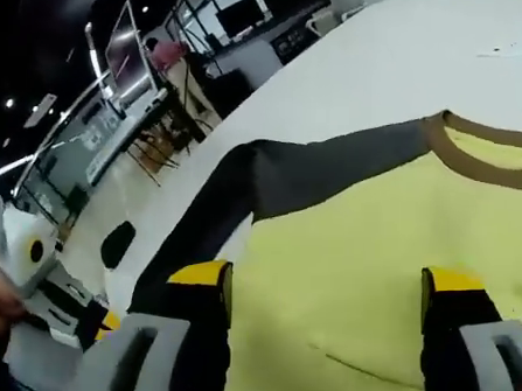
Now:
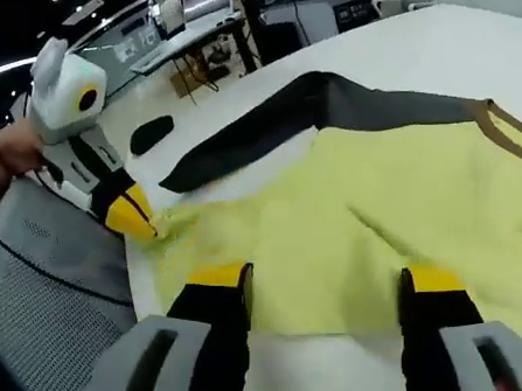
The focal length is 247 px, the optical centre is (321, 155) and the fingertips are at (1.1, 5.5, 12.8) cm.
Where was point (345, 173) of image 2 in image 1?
[287, 275]
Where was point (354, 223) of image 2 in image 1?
[308, 349]
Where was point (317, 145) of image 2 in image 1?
[251, 246]
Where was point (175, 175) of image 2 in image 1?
[138, 300]
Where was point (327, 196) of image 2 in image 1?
[276, 308]
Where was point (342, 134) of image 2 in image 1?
[277, 223]
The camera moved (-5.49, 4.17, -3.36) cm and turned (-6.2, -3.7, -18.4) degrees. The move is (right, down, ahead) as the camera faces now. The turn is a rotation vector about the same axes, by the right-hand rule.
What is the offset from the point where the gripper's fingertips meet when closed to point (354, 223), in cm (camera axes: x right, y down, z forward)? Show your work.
Same point in image 1: (308, 349)
Lens distortion: too large to triangulate
Estimated depth ≈ 16.1 cm
Right of the camera ≈ 2.2 cm
Down from the camera ≈ 4.6 cm
Offset = (right, down, depth) − fingertips = (2.2, 4.6, 16.1) − (1.1, 5.5, 12.8) = (1.1, -0.9, 3.3) cm
Would closing now pinch that exact spot? no
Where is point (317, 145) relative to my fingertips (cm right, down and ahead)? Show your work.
Same point in image 1: (251, 246)
Lens distortion: too large to triangulate
Estimated depth ≈ 22.5 cm
Right of the camera = (x − centre x) × depth / focal length = (317 − 321) × 22.5 / 247 = -0.4 cm
Down from the camera = (y − centre y) × depth / focal length = (145 − 155) × 22.5 / 247 = -0.9 cm
Offset = (right, down, depth) − fingertips = (-0.4, -0.9, 22.5) − (1.1, 5.5, 12.8) = (-1.5, -6.4, 9.7) cm
Would closing now pinch that exact spot? no
